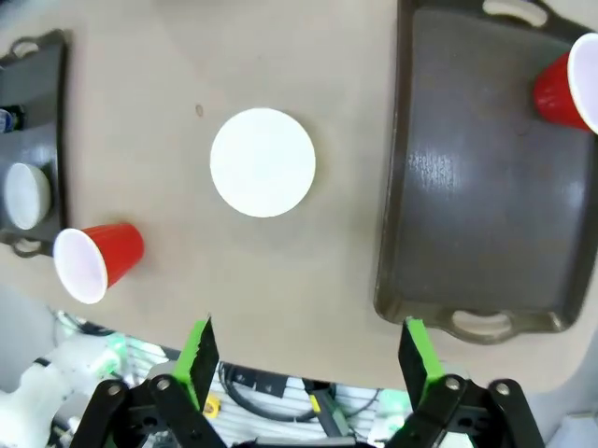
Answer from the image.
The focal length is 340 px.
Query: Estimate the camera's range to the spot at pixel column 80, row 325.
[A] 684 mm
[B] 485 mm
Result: [A] 684 mm
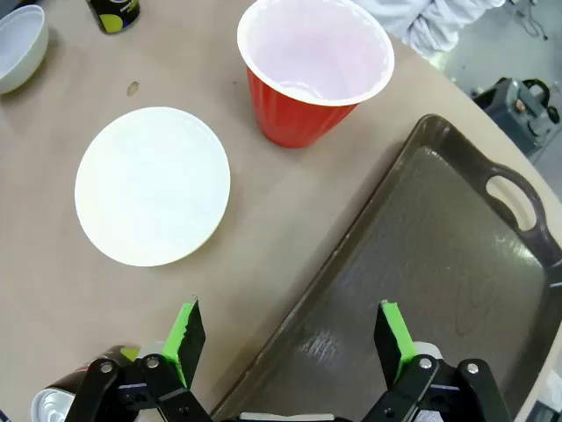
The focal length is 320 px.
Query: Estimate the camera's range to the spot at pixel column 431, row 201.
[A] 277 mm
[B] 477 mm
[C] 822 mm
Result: [A] 277 mm
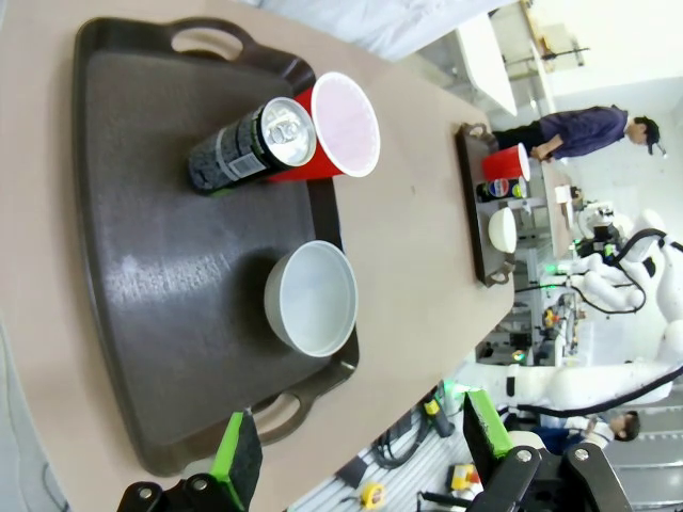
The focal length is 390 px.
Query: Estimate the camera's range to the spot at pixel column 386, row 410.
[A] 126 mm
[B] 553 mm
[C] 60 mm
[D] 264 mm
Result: [B] 553 mm
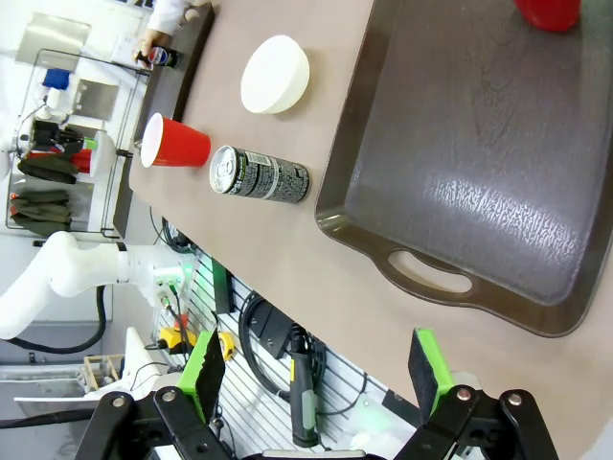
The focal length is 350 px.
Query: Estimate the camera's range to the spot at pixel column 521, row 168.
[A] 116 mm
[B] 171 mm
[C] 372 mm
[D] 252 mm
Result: [D] 252 mm
